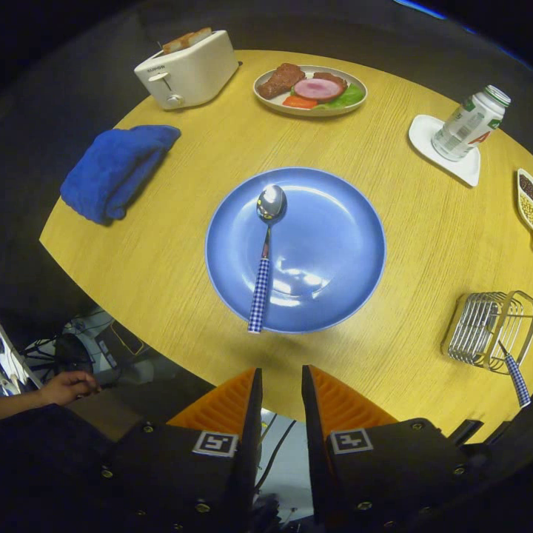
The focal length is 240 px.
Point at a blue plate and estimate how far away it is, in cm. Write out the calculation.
Location: (337, 252)
Opposite edges: (205, 250), (386, 250)
Size in the image = 386 − 205 = 181 px
Physical size ≈ 20.5 cm
Distance = focal length × physical size / size in the image = 240 × 20.5 / 181 = 27.2 cm
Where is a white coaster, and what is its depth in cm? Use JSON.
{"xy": [425, 136], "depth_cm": 28.8}
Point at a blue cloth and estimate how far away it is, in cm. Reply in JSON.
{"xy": [119, 170], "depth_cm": 25.1}
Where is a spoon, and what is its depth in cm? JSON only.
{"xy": [264, 255], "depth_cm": 27.1}
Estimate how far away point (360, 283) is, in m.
0.262
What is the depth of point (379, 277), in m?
0.246
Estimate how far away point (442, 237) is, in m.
0.277
